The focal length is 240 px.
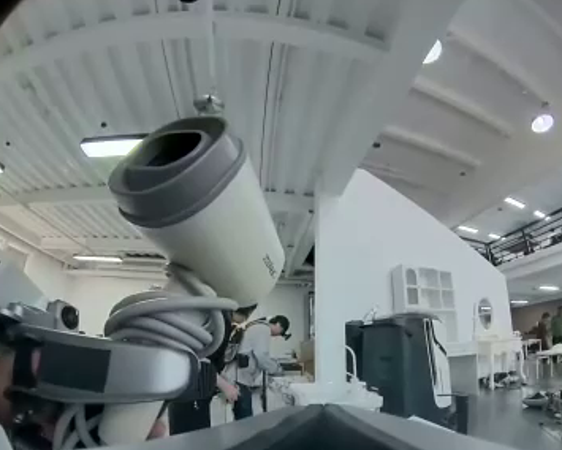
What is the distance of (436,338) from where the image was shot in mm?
1488

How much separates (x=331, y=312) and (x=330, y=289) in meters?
0.218

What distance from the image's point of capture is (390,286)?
2954mm

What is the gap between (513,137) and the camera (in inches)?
187.20

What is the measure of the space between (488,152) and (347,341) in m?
7.250

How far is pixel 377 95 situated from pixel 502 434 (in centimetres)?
267.5

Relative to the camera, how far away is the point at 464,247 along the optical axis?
11.282 feet

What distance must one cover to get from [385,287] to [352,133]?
210.8 cm

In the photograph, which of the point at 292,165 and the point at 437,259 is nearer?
the point at 292,165

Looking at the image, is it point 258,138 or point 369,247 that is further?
point 369,247

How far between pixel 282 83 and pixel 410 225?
289.3 cm

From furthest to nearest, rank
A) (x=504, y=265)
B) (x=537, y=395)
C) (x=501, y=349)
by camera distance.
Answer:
(x=504, y=265)
(x=501, y=349)
(x=537, y=395)

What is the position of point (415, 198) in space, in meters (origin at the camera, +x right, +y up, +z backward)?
(4.516, 1.077, -7.473)

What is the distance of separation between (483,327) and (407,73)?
393.7 cm

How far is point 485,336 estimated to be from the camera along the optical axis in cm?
266.7

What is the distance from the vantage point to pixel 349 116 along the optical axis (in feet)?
5.677

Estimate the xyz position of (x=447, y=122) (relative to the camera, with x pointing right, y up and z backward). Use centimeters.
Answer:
(405.6, 287.2, -522.9)

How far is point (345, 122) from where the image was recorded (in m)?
1.798

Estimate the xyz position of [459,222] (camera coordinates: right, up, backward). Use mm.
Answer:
(5912, 369, -6719)

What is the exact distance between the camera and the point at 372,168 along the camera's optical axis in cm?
700.0

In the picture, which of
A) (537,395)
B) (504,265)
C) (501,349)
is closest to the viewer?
(537,395)

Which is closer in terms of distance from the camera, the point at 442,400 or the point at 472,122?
the point at 442,400

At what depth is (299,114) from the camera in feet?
6.187
